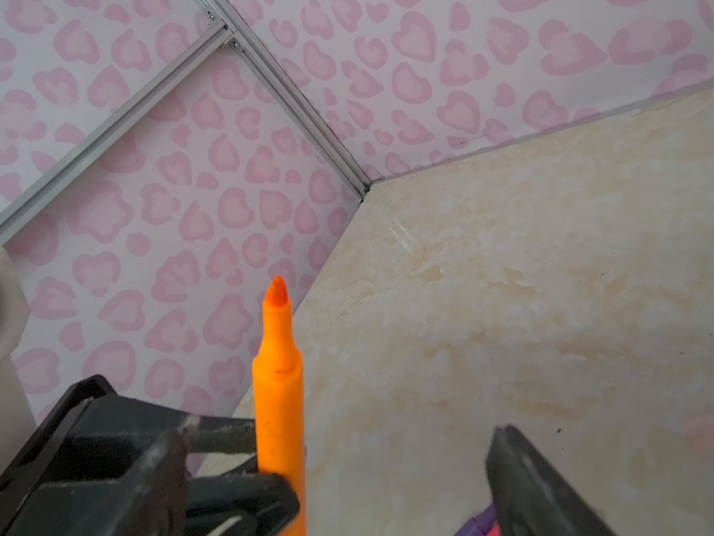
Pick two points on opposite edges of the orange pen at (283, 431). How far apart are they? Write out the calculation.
True size ≈ 1.4 cm
Opposite edges: (255, 433), (303, 431)
Size in the image = √((303 − 255)² + (433 − 431)²) = 48 px
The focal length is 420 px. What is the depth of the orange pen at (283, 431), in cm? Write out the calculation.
Depth = focal length × true size / size in the image = 420 × 1.4 / 48 = 12.2 cm
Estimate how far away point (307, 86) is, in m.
0.819
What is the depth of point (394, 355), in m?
0.483
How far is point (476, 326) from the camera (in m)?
0.430
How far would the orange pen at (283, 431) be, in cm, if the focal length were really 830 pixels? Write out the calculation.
Depth = focal length × true size / size in the image = 830 × 1.4 / 48 = 24.2 cm
